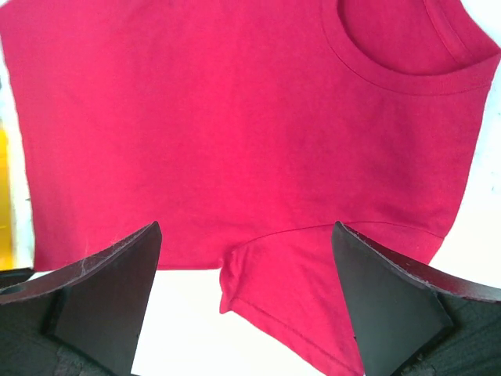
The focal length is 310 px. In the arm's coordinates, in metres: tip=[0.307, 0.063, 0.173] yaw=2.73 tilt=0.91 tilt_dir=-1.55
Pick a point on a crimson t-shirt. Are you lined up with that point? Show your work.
Crimson t-shirt: at (246, 124)
Where the gripper would land if it went straight down: (326, 200)
Gap right in the image ≈ -0.084 m
Gap up in the image ≈ 0.077 m
Image right, in the arm's axes = (cos(yaw), sin(yaw)) = (cos(2.73), sin(2.73)) = (-0.916, 0.400)
Image up, in the arm's axes = (-sin(yaw), cos(yaw)) = (-0.400, -0.916)
Move = gap right × image right + gap up × image up = -0.084 × (-0.916, 0.400) + 0.077 × (-0.400, -0.916) = (0.046, -0.104) m
Goal = tip + move = (0.307, 0.063) + (0.046, -0.104) = (0.353, -0.041) m
Distance to move = √(0.046² + (-0.104)²) = 0.114 m
Lined up (within 0.02 m)? 0.114 ≥ 0.02, so no
